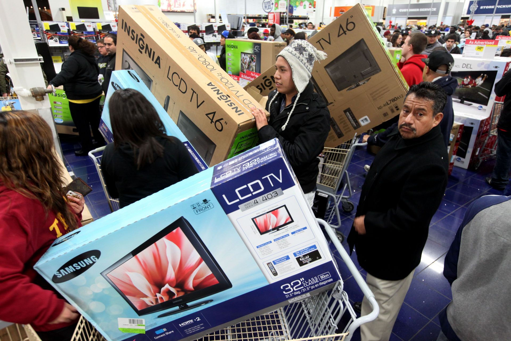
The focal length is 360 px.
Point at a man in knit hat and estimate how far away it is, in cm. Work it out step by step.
Position in the image: (296, 113)
Opposite edges: (292, 43), (310, 204)
Size in pixels = √((310 − 292)² + (204 − 43)²) = 162 px
Real size ≈ 82.3 cm
Depth = focal length × real size ÷ size in pixels = 360 × 82.3 ÷ 162 = 182.9 cm
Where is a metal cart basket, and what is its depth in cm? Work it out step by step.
Position in the image: (334, 179)
Opposite edges: (338, 236), (341, 144)
Size in pixels = √((341 − 338)² + (236 − 144)²) = 92 px
Real size ≈ 70.0 cm
Depth = focal length × real size ÷ size in pixels = 360 × 70.0 ÷ 92 = 273.9 cm
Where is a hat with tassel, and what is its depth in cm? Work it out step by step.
Position in the image: (300, 66)
Opposite edges: (283, 130), (304, 40)
Size in pixels = √((304 − 283)² + (130 − 40)²) = 92 px
Real size ≈ 46.8 cm
Depth = focal length × real size ÷ size in pixels = 360 × 46.8 ÷ 92 = 183.1 cm
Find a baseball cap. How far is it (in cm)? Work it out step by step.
Position in the image: (439, 61)
Opposite edges: (421, 59), (453, 62)
Size in pixels = √((453 − 421)² + (62 − 59)²) = 32 px
Real size ≈ 22.8 cm
Depth = focal length × real size ÷ size in pixels = 360 × 22.8 ÷ 32 = 256.5 cm
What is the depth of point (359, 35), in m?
2.288
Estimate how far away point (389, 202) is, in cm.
161.1
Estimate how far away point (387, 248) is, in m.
1.641
